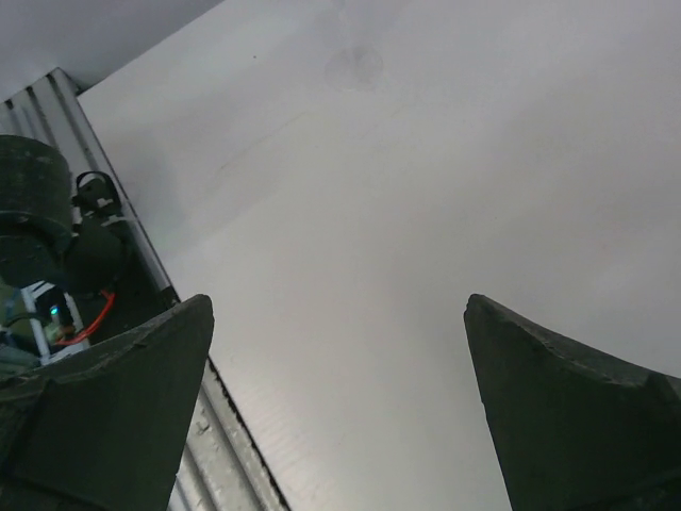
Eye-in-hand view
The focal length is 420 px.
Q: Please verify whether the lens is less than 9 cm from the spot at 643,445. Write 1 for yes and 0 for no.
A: 1
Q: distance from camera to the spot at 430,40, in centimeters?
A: 42.3 cm
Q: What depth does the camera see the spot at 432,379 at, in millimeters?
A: 299 mm
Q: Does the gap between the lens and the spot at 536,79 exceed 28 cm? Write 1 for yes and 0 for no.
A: 1
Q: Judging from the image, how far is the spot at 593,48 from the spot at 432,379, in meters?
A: 0.338 m
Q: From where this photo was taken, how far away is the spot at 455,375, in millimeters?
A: 297 mm
